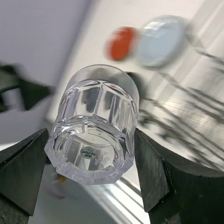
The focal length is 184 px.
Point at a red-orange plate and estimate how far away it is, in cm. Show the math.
Position in the image: (120, 42)
Edge pixels: (114, 60), (126, 27)
Apparent size = √((126 - 114)² + (60 - 27)²) = 35 px
Physical size ≈ 11.4 cm
Distance from the camera = focal length × physical size / apparent size = 184 × 11.4 / 35 = 59.9 cm
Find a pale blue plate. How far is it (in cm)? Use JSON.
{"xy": [161, 41], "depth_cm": 49.7}
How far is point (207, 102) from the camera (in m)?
0.369
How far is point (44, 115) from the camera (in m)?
0.884
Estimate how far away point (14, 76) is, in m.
0.334
